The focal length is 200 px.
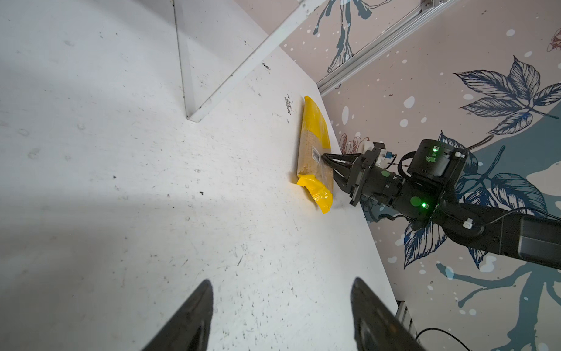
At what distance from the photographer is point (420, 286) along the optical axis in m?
0.58

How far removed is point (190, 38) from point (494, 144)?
70.4 centimetres

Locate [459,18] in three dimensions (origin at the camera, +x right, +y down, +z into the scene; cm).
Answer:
(51.3, -42.0, 57.2)

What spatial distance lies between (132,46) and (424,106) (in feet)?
2.32

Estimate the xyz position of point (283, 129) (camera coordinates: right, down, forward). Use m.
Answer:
(0.005, -0.085, 0.401)

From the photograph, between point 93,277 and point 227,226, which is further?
point 227,226

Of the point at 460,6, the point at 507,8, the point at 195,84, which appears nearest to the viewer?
the point at 195,84

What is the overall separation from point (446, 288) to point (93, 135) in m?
0.76

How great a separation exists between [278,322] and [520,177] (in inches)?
24.96

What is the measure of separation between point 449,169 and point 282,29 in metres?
0.33

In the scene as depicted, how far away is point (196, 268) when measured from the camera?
0.17m

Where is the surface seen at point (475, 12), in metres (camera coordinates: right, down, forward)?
(0.539, -0.421, 0.552)

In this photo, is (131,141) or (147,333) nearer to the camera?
(147,333)

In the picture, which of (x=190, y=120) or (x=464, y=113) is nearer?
(x=190, y=120)

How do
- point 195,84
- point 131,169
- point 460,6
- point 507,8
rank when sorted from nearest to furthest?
1. point 131,169
2. point 195,84
3. point 507,8
4. point 460,6

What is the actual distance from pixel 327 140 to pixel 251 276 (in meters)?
0.38

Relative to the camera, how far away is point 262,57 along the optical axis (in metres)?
0.17

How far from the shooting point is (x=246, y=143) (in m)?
0.29

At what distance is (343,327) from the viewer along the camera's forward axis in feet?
1.02

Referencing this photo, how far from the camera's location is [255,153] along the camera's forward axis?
0.981 ft

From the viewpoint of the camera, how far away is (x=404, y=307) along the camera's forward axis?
57.3 cm

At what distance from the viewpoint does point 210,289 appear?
9.2cm

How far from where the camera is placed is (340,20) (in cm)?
60.6
